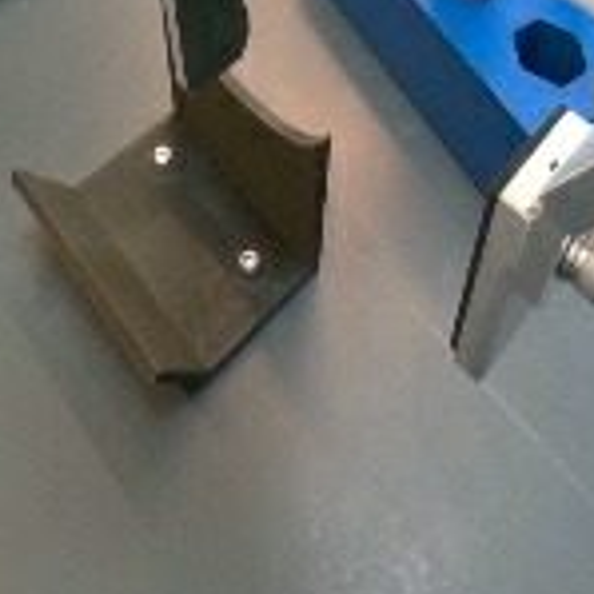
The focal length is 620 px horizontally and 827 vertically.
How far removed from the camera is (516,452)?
29.9 centimetres

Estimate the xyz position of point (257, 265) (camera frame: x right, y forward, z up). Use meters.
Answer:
(-0.021, 0.329, 0.013)

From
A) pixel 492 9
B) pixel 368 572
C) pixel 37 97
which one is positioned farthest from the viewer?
pixel 37 97

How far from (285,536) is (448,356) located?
11.0 cm

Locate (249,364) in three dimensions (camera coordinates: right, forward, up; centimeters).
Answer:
(-2.4, 31.4, -2.5)

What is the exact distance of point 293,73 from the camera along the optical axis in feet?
1.336

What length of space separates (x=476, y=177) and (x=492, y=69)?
0.161ft

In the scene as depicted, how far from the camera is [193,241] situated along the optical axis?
0.336 m

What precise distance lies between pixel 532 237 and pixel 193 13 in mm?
88

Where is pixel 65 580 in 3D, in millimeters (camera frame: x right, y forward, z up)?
(-99, 265, -91)

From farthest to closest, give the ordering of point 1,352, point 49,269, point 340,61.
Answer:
point 340,61 → point 49,269 → point 1,352

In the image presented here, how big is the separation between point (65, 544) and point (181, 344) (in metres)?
0.084

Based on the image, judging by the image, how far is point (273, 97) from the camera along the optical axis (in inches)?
15.61

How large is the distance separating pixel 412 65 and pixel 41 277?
23.7 centimetres

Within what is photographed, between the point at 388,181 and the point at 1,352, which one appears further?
the point at 388,181

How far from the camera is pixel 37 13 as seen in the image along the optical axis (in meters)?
0.422

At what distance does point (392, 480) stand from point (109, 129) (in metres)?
0.230

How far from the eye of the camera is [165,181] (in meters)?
0.353

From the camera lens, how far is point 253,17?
0.429m

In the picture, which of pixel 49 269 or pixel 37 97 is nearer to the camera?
pixel 49 269

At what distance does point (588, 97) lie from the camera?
0.334 metres

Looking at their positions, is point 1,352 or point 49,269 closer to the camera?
point 1,352

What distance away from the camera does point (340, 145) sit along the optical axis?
381mm
